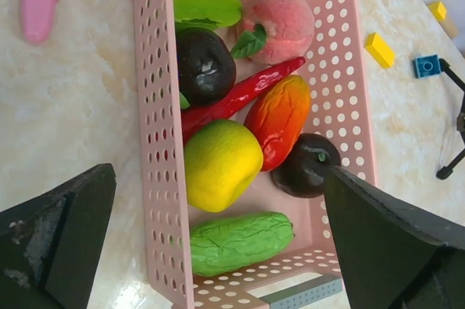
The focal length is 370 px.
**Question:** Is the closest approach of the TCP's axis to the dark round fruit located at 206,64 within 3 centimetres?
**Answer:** No.

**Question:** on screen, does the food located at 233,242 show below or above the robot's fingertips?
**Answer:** Below.

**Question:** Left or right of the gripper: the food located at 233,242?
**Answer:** right

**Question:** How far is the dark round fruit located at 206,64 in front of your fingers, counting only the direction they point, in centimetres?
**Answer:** 13.5

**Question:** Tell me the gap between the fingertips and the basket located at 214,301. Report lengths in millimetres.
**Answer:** 152

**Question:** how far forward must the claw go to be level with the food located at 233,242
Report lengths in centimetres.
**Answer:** 3.7

